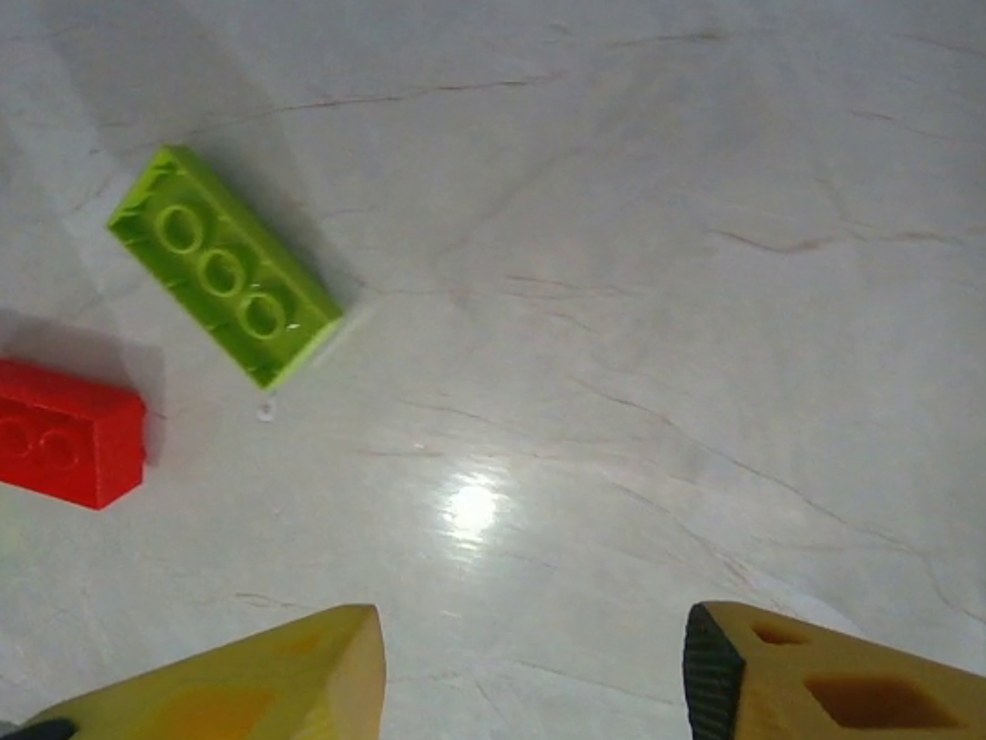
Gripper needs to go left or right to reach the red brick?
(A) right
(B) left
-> B
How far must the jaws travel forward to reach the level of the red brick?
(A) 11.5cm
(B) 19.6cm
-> A
